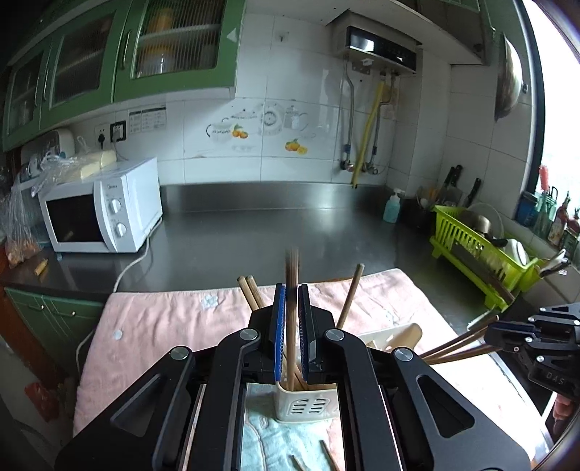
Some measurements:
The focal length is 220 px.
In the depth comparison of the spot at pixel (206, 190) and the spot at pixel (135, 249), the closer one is the spot at pixel (135, 249).
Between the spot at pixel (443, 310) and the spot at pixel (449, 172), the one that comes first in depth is the spot at pixel (443, 310).
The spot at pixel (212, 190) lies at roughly 89.0 cm from the camera.
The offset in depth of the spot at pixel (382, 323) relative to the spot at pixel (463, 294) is -10.4 cm.
